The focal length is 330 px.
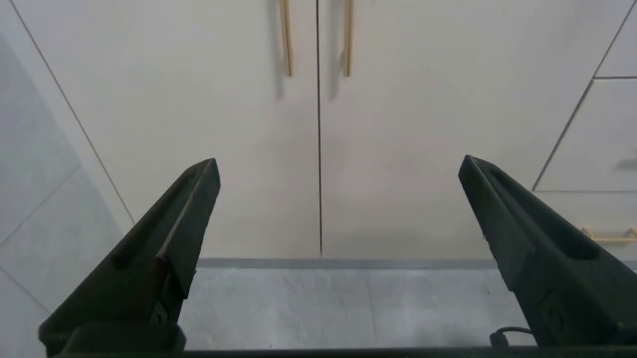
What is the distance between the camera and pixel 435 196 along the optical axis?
61.9cm

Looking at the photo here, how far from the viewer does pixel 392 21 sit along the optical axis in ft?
1.352

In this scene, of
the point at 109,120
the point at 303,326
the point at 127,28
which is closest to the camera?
the point at 127,28

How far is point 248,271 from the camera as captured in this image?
840 millimetres

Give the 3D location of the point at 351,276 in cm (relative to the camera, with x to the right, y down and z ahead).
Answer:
(8.6, 23.4, 82.2)

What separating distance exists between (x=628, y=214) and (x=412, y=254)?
433 millimetres

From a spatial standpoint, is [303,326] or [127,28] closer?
[127,28]

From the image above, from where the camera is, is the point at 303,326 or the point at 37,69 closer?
the point at 37,69

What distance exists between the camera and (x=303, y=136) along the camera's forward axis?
1.732 ft

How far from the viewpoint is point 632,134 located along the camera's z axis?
0.525 m

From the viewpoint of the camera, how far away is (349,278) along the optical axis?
818 millimetres

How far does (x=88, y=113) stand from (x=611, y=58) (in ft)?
2.527

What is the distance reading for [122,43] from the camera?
1.426 feet

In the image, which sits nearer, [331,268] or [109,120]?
[109,120]

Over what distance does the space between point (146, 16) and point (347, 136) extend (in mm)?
323

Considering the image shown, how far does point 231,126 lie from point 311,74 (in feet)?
0.507

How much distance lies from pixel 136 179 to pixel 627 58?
788 mm

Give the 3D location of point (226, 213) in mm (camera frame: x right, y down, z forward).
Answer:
(-182, 57, 650)

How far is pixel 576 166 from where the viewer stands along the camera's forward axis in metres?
0.568

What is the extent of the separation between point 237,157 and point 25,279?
13.83 inches

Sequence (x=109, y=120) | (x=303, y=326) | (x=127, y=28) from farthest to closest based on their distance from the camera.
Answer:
1. (x=303, y=326)
2. (x=109, y=120)
3. (x=127, y=28)

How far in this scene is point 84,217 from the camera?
0.543 meters

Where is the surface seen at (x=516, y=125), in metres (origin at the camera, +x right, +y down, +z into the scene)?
(0.316, -0.094, 0.515)
